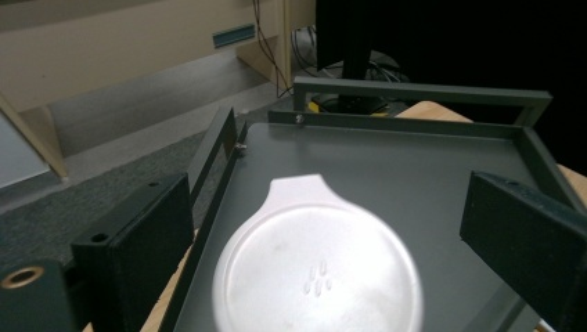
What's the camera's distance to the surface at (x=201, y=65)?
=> Roughly 227.2 cm from the viewpoint.
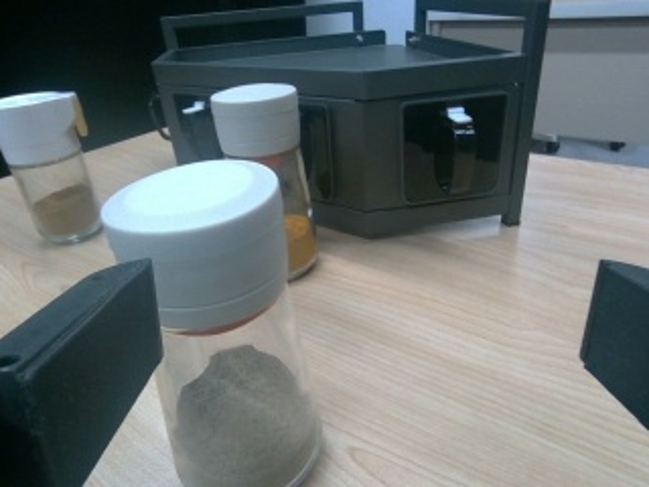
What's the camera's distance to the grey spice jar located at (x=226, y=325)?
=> Roughly 15.0 cm from the viewpoint.
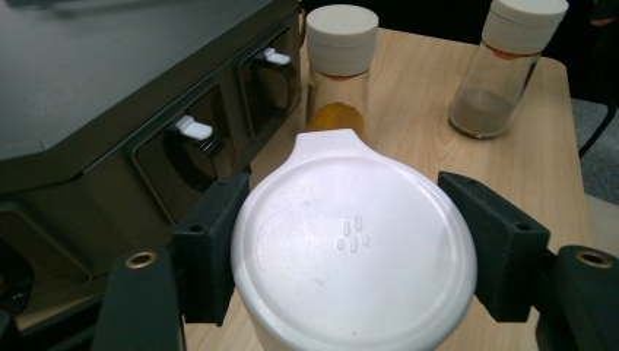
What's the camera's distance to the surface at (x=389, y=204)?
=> Roughly 9.0 cm from the viewpoint.
